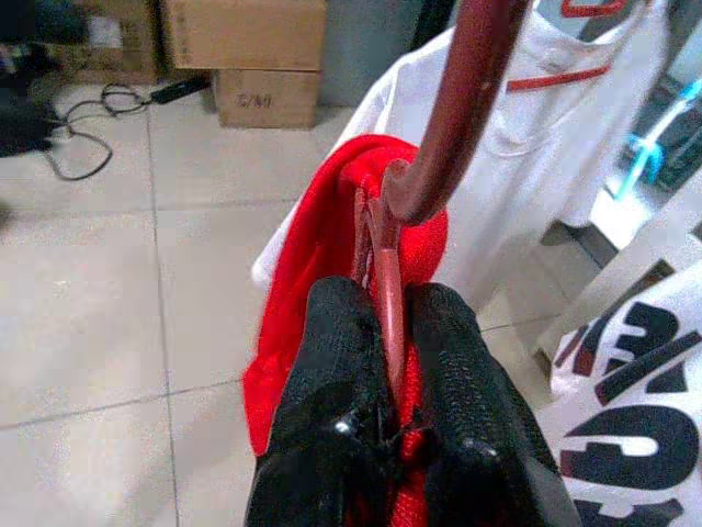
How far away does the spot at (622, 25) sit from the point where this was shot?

Close to 15.2 in.

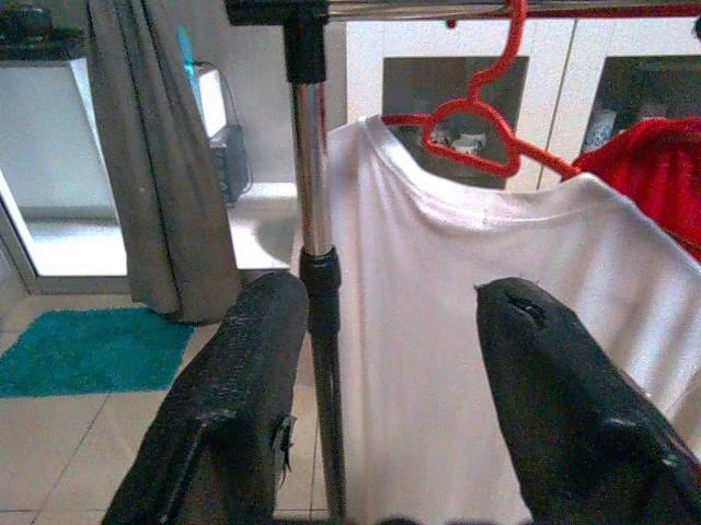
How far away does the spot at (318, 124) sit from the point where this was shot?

Close to 11.8 in.

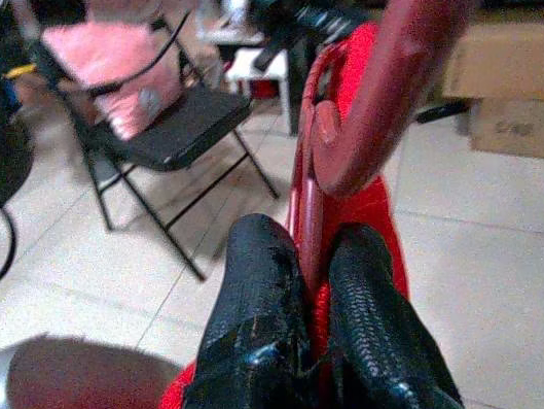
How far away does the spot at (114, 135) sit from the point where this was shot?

Close to 44.0 in.

